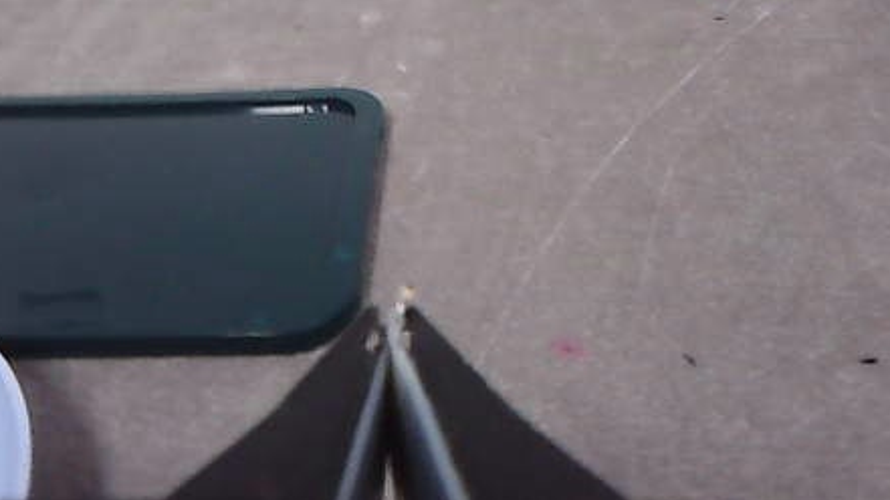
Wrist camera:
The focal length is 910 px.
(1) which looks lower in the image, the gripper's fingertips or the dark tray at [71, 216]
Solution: The gripper's fingertips are lower in the image.
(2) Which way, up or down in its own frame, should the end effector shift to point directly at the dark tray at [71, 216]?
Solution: For pointing at the dark tray at [71, 216], the required vertical shift in the tool frame is down.
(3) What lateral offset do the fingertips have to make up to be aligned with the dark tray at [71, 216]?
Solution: Roughly 0.125 m left for the dark tray at [71, 216].
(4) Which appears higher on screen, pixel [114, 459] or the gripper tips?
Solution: The gripper tips are higher in the photo.
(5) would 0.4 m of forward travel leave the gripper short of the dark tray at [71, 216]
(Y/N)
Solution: N
